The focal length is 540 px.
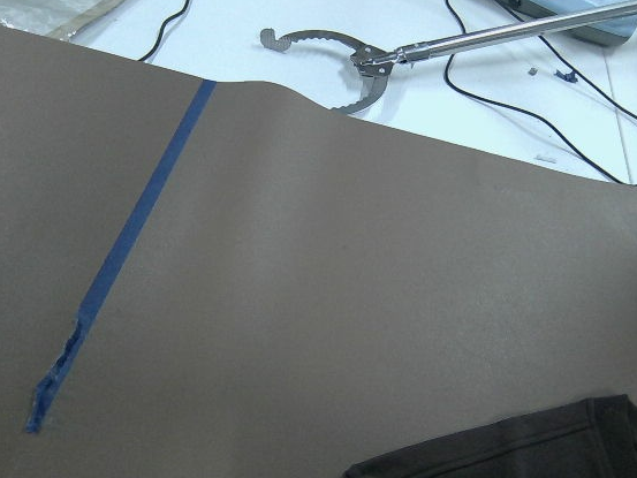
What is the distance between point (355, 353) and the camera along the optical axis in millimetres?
283

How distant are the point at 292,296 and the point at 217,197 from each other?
0.268ft

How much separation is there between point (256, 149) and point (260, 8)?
355mm

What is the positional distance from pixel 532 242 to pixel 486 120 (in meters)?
0.273

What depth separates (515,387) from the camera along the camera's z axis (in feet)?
0.935

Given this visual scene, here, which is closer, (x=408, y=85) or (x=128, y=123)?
(x=128, y=123)

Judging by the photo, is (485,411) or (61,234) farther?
(61,234)

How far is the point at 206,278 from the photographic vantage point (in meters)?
0.297

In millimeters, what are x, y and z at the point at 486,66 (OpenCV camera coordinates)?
(202, -207, 644)

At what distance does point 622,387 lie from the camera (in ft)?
0.967

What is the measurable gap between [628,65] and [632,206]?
416 millimetres

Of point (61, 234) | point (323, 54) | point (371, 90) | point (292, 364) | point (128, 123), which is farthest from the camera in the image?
point (323, 54)

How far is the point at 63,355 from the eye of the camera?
0.851 feet

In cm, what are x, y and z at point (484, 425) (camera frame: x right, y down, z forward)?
(8.4, 9.5, 26.9)

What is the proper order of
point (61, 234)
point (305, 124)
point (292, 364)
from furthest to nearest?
point (305, 124)
point (61, 234)
point (292, 364)

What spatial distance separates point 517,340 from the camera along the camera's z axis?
0.994 feet

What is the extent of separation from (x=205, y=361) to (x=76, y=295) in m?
0.076

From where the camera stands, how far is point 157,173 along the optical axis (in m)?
0.335

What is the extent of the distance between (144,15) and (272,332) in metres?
0.466

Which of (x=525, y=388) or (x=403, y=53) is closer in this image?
(x=525, y=388)

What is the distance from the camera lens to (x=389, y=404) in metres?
0.269

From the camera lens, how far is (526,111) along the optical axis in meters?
0.603

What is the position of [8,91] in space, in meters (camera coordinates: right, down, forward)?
(-0.204, -0.097, 0.357)
